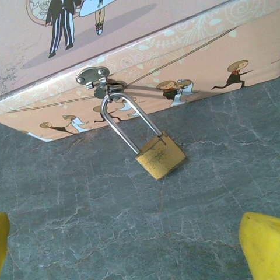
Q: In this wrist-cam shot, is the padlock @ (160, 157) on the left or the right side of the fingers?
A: Right.
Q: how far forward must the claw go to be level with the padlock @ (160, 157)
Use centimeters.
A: Approximately 7.6 centimeters.
